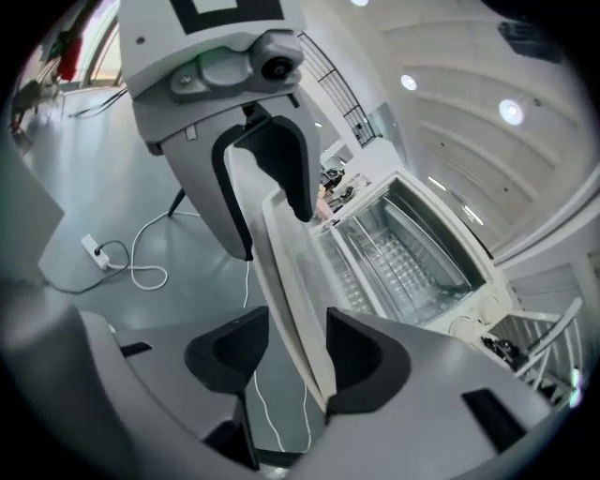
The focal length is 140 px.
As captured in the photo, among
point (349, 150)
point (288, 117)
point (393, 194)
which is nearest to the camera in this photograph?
point (288, 117)

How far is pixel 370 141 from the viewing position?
190.87 inches

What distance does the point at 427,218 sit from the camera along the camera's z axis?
26.6cm

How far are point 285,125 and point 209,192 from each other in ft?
0.266

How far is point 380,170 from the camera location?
4042mm

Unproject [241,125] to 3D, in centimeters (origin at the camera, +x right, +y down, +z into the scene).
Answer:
(-4.1, -8.1, 8.1)

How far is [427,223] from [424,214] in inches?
1.04

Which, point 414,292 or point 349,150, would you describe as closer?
point 414,292

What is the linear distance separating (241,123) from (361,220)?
40.3 cm

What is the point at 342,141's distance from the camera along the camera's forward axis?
15.304 feet

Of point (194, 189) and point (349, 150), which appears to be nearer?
point (194, 189)

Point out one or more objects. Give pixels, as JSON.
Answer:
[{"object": "white cable", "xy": [131, 266]}]

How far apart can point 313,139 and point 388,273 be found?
0.519 meters

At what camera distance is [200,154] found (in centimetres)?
7.1

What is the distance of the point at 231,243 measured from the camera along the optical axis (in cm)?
11.1

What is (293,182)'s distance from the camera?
4.99 inches

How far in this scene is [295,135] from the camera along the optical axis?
104 millimetres

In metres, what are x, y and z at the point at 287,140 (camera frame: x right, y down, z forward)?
(-0.010, -0.085, 0.108)
